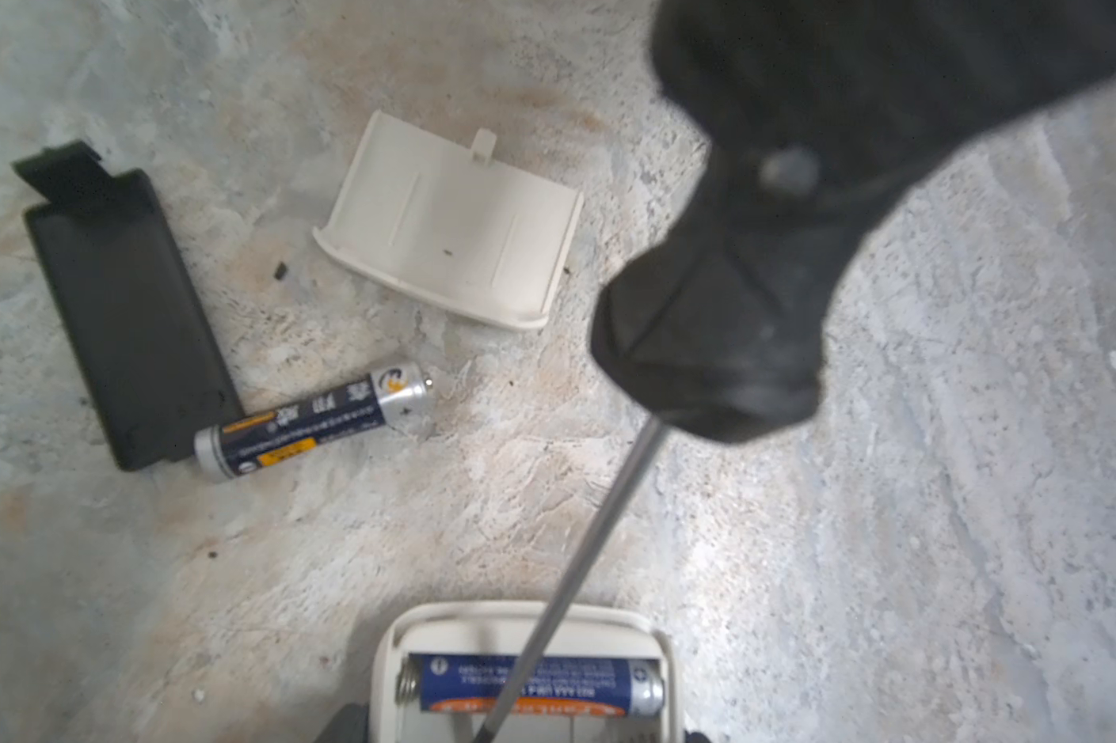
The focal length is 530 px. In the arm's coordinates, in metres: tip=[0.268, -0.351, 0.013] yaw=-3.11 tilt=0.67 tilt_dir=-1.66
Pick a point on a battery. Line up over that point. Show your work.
Battery: at (389, 396)
Going straight down, the gripper lands at: (504, 736)
Offset right in the picture ≈ -0.022 m
Offset up in the picture ≈ 0.057 m
Picture right, in the arm's axes = (cos(yaw), sin(yaw)) = (cos(-3.11), sin(-3.11)) = (-1.000, -0.032)
Picture up, in the arm's axes = (-sin(yaw), cos(yaw)) = (0.032, -1.000)
Move = offset right * picture right + offset up * picture up = -0.022 * (-1.000, -0.032) + 0.057 * (0.032, -1.000) = (0.024, -0.056) m
New position = tip + move = (0.268, -0.351) + (0.024, -0.056) = (0.292, -0.407) m
Distance to move = sqrt(0.024^2 + (-0.056)^2) = 0.061 m
Lined up before the move (within 0.02 m)? 0.061 >= 0.02, so no
